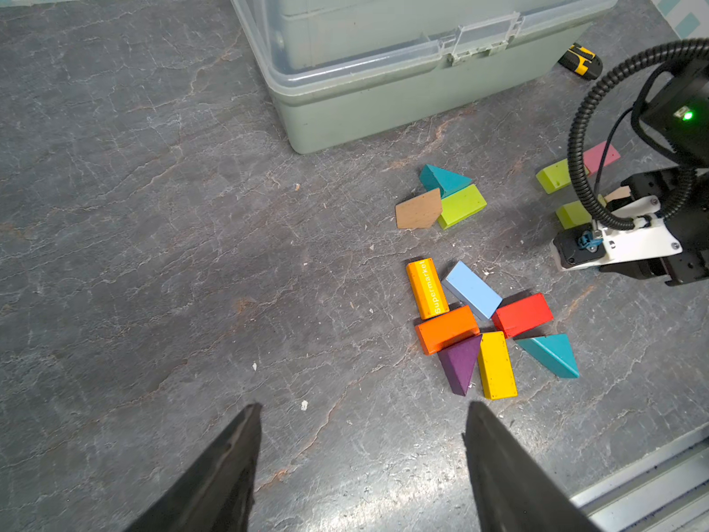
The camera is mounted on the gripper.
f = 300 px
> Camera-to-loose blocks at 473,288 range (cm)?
Roughly 31.9 cm.
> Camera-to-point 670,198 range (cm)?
Roughly 24.4 cm.
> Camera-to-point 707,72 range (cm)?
Roughly 17.8 cm.
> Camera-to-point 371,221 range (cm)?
Roughly 34.8 cm.
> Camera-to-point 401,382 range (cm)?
Roughly 30.0 cm.
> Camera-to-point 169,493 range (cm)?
Roughly 6.5 cm.
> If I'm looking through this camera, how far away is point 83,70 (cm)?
Roughly 37.5 cm.
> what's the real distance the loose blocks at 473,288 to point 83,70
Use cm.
Roughly 53.5 cm.
